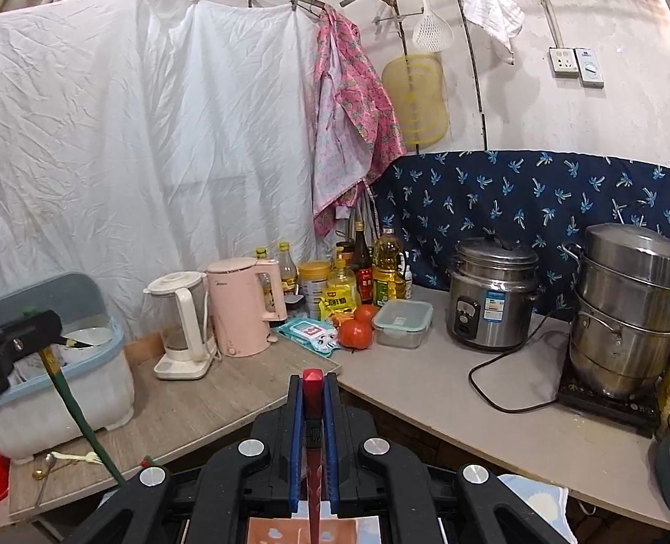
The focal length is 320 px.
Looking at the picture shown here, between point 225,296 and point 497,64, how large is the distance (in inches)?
45.53

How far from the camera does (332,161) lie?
3.601 ft

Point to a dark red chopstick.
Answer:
[313,486]

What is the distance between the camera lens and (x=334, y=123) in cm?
107.1

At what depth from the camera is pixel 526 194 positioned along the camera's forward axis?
82.9 cm

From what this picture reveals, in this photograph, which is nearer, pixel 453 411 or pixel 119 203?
pixel 453 411

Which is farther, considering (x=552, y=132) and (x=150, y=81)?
(x=552, y=132)

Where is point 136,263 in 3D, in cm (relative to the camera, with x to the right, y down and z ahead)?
(-50.8, -3.3, 70.9)

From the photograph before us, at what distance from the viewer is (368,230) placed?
1.147m

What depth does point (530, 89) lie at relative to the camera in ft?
2.591

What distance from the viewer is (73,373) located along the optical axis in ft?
1.275

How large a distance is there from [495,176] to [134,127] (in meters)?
1.029

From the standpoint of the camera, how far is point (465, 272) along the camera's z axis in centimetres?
76.1

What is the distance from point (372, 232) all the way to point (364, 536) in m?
0.979

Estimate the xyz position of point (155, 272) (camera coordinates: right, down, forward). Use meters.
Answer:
(-0.469, -0.008, 0.748)

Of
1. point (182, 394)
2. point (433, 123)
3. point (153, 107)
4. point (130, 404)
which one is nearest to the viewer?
point (130, 404)

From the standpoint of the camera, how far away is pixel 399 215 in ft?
4.058

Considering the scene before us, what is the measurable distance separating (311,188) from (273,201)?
0.516ft
